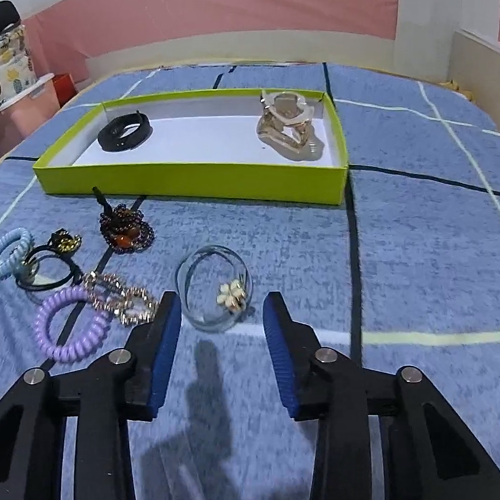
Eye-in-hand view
1. Depth-wise, which is further back, the pink bin at column 36, row 106 or the lime-green cardboard tray at column 301, row 182?
(A) the pink bin
(B) the lime-green cardboard tray
(A) the pink bin
2. What depth does the camera see the white flower charm at column 230, row 295 at?
(A) 14.7 cm
(B) 9.0 cm
(A) 14.7 cm
3. Judging by the image, how wide do you think the white flower charm at column 230, row 295 is, in cm?
1.6 cm
